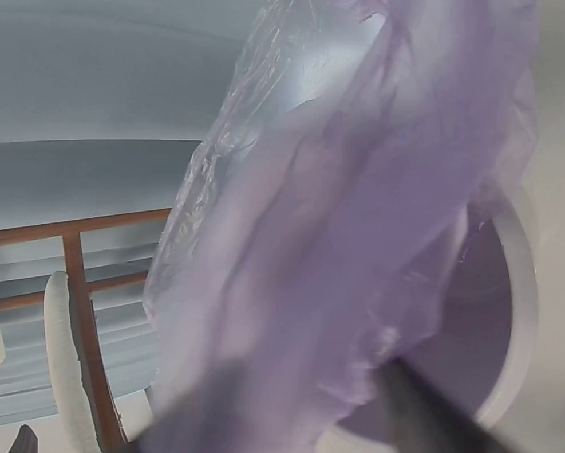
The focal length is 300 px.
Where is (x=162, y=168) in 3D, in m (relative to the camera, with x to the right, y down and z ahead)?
(-0.209, -0.097, 0.494)

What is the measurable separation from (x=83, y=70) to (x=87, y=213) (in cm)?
22.7

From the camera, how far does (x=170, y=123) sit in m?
0.370

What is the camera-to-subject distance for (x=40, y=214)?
381 millimetres

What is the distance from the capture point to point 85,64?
0.283m

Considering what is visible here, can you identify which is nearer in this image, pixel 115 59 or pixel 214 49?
pixel 115 59

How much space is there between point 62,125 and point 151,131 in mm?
111

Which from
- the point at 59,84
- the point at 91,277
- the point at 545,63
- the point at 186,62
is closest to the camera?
the point at 545,63

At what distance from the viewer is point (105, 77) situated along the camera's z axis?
0.991ft

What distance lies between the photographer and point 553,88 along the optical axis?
20.8 cm

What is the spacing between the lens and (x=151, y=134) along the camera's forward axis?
1.179ft

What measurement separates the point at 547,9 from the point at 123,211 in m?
0.641

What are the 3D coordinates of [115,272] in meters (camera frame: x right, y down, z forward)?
(-0.418, 0.116, 0.692)

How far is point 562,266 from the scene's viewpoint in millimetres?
226

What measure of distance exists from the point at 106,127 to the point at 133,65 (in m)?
0.082

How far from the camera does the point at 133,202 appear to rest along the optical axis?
1.542 ft

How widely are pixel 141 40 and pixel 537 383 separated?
62.6 centimetres

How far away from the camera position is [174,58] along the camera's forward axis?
0.342 m

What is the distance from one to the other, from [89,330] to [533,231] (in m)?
0.648

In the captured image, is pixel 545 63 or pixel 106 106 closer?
pixel 545 63

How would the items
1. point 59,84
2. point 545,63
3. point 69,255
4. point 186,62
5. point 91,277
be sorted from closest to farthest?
point 545,63 → point 59,84 → point 186,62 → point 69,255 → point 91,277

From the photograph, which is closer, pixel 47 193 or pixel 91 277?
pixel 47 193

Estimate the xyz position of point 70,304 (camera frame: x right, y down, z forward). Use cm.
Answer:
(-30.4, 11.3, 37.1)
